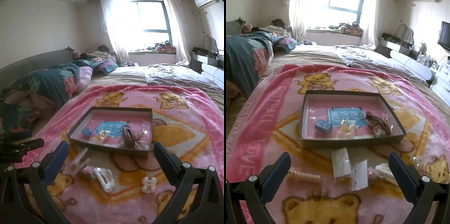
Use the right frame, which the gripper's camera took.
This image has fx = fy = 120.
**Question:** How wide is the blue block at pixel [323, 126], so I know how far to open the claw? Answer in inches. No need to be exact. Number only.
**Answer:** 2

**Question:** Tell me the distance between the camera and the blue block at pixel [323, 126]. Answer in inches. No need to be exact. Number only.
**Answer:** 12

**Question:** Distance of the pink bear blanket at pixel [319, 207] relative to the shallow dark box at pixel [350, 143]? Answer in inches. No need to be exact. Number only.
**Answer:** 7

